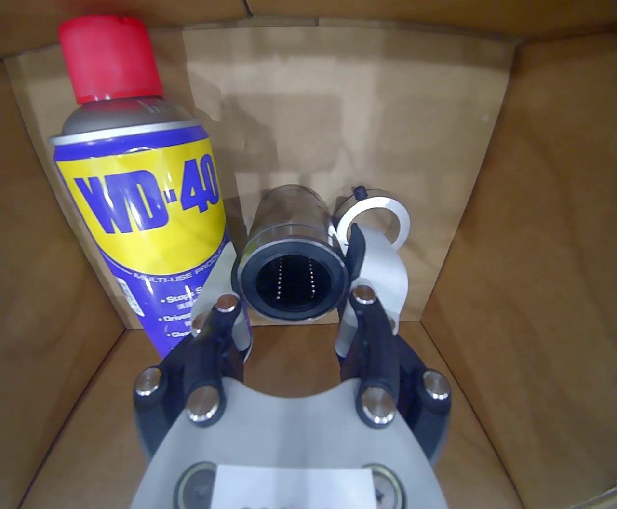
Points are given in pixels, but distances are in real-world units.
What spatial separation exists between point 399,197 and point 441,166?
3.3cm

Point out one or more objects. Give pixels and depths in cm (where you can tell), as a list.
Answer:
- metal cylinder bearing (290, 261)
- metal ring clamp (386, 212)
- box floor (288, 346): 18.4 cm

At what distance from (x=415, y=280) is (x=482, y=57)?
15.9 centimetres

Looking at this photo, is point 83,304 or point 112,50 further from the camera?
point 83,304

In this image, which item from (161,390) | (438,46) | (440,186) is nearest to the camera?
(161,390)

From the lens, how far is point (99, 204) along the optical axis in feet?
0.28

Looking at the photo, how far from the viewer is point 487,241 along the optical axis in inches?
5.67

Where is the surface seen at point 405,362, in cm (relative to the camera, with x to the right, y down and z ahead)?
(3.4, 3.7, 7.0)

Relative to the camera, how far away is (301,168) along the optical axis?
14.5 cm

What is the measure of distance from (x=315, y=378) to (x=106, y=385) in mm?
156

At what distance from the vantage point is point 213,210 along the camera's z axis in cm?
10.9

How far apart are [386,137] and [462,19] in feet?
0.21

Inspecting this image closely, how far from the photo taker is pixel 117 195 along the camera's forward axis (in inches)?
3.28

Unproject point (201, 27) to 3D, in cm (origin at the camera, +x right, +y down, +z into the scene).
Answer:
(-4.7, -10.8, 10.7)

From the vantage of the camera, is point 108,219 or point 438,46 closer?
point 108,219

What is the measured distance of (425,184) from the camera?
0.496 feet

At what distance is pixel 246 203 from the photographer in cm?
15.6

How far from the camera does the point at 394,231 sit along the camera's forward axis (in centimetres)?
15.7
